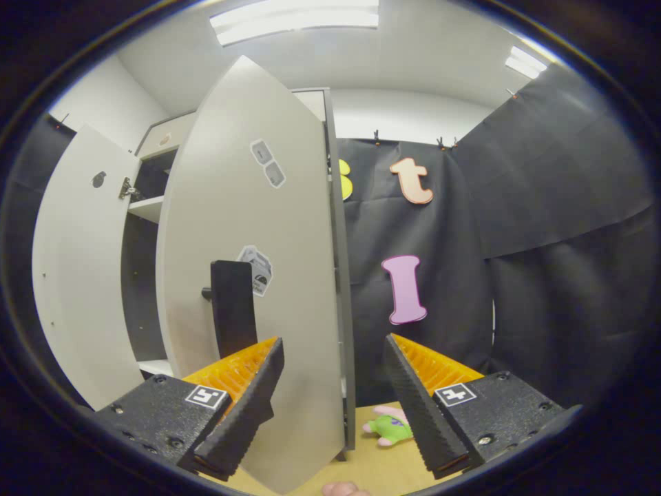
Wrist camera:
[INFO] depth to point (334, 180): 14.6 inches
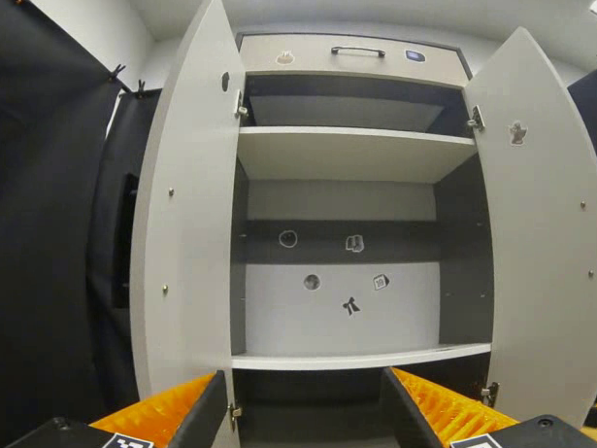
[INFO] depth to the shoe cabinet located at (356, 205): 28.0 inches
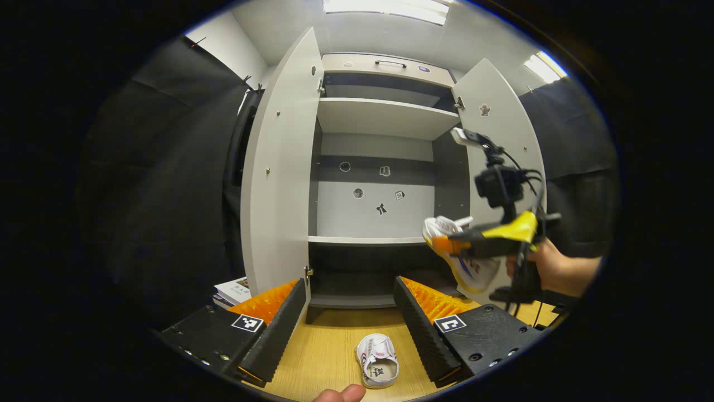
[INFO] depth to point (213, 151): 26.3 inches
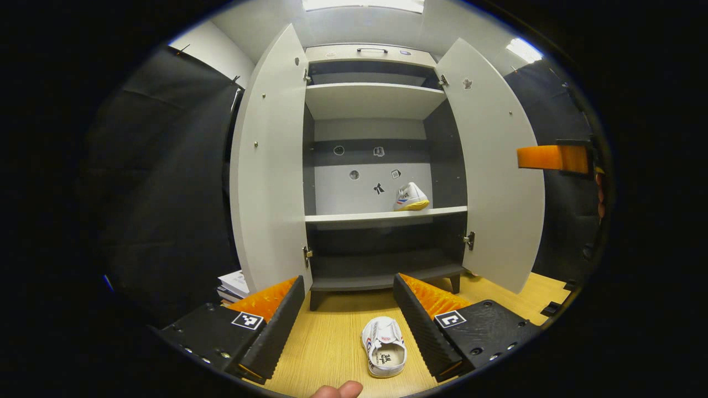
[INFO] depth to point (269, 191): 9.6 inches
